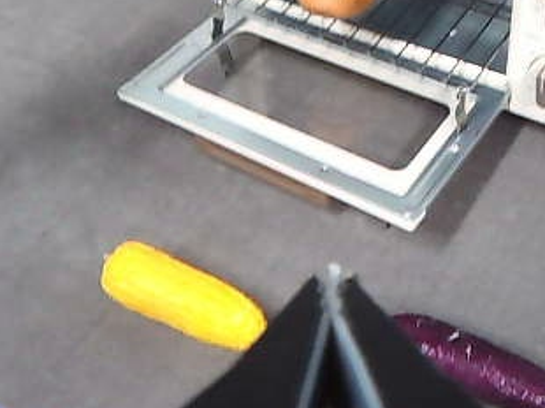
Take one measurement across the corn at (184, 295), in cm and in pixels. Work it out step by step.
Real size ≈ 4.2 cm
Edge pixels: (170, 326), (197, 269)
Apparent size = √((197 − 170)² + (326 − 269)²) = 63 px
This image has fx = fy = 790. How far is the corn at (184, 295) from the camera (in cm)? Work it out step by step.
Depth = focal length × real size ÷ apparent size = 790 × 4.2 ÷ 63 = 52.7 cm
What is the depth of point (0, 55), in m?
0.78
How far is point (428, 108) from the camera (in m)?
0.69
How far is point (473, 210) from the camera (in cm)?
61.9
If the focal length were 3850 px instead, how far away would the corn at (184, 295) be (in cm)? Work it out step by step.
Depth = focal length × real size ÷ apparent size = 3850 × 4.2 ÷ 63 = 256.7 cm
